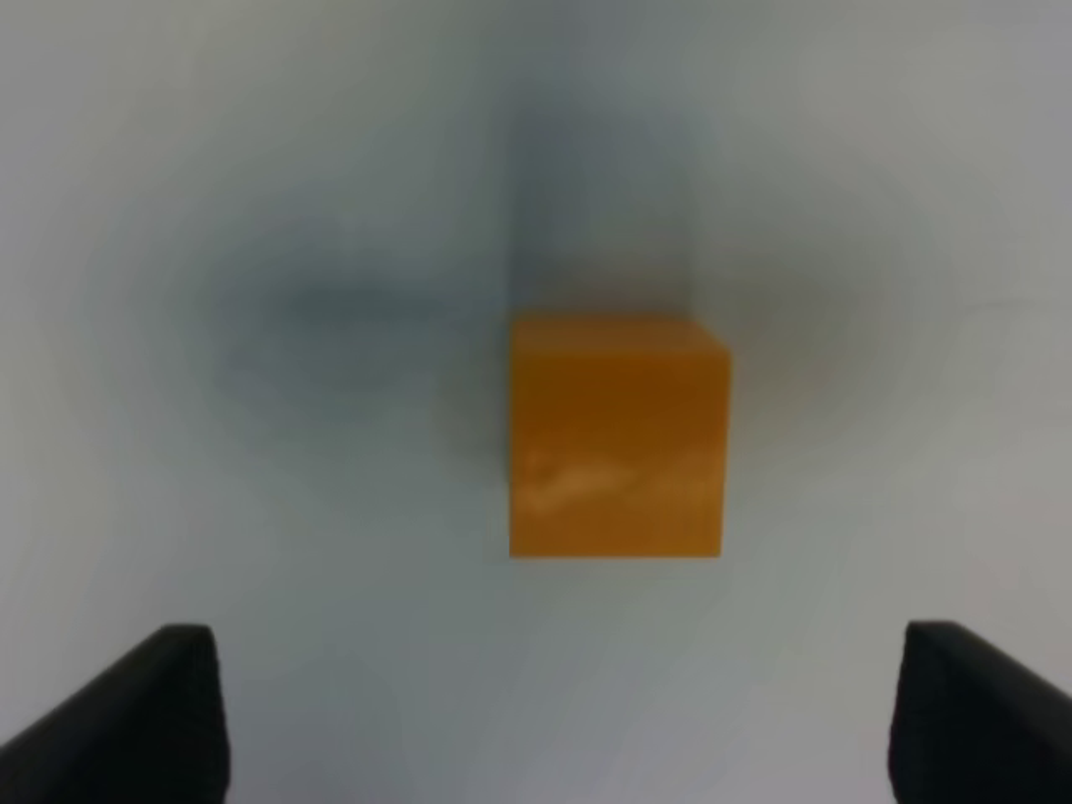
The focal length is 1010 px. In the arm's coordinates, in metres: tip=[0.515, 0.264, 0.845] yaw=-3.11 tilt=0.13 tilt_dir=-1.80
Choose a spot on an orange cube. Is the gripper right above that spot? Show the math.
Orange cube: at (618, 436)
Where the gripper would land: (550, 481)
Error right in the picture ≈ 0.012 m
Error up in the picture ≈ 0.008 m
Picture right, in the arm's axes = (cos(yaw), sin(yaw)) = (cos(-3.11), sin(-3.11)) = (-1.000, -0.032)
Picture up, in the arm's axes = (-sin(yaw), cos(yaw)) = (0.032, -1.000)
Move = error right × picture right + error up × picture up = 0.012 × (-1.000, -0.032) + 0.008 × (0.032, -1.000) = (-0.012, -0.008) m
New position = tip + move = (0.515, 0.264) + (-0.012, -0.008) = (0.503, 0.256) m
Distance to move = √((-0.012)² + (-0.008)²) = 0.014 m
Lined up (within 0.02 m)? 0.014 < 0.02, so yes
